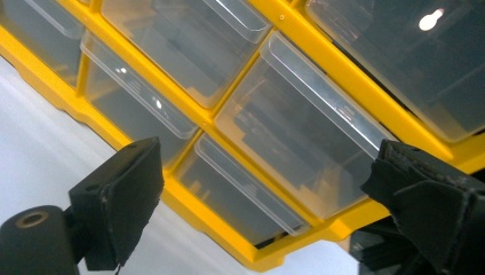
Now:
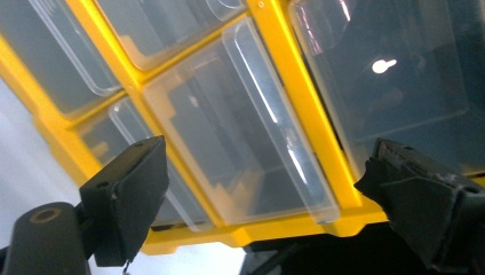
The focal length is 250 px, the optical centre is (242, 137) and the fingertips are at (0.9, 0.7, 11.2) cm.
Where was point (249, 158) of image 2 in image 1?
[324, 158]
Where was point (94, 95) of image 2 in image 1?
[180, 141]
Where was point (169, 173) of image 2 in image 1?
[255, 186]
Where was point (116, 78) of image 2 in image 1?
[192, 121]
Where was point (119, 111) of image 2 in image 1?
[202, 146]
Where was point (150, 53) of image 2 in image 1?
[210, 94]
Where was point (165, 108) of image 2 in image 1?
[235, 132]
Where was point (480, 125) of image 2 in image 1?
out of view
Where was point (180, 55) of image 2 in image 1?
[233, 86]
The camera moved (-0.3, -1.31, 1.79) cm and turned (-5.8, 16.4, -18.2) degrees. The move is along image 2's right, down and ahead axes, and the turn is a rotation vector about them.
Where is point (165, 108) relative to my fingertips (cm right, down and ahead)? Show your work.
In image 1: (235, 132)
Lens distortion: small
Corrected for the turn = (235, 132) rotated by (5.8, -16.4, 18.2) degrees = (168, 92)
Shift in y = 92 - 108 = -16 px
Pixels from centre = 92 - 137 = -45 px
Depth = (focal length * move down - pixels from centre * move ahead) / shift = (250 * (-1.31) - (-45) * 1.79) / (-16) = (-327.5 - (-80.55)) / (-16) = -246.95 / (-16) = 15.4 cm
Right of the camera = (x - centre x) * depth / focal length = (165 - 242) * 15.4 / 250 = -4.7 cm
Down from the camera = (y - centre y) * depth / focal length = (108 - 137) * 15.4 / 250 = -1.8 cm
From the fingertips = (right, down, depth) - fingertips = (-4.7, -1.8, 15.4) - (0.9, 0.7, 11.2) = (-5.6, -2.5, 4.2) cm
Between the fingers? no
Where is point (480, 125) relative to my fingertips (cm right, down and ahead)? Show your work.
In image 1: out of view, so can't triangulate
Depth: about 12.0 cm
Right of the camera: about 11.6 cm
Down from the camera: about -0.6 cm
From the fingertips = (right, down, depth) - fingertips = (11.6, -0.6, 12.0) - (0.9, 0.7, 11.2) = (10.7, -1.3, 0.8) cm
Between the fingers? no
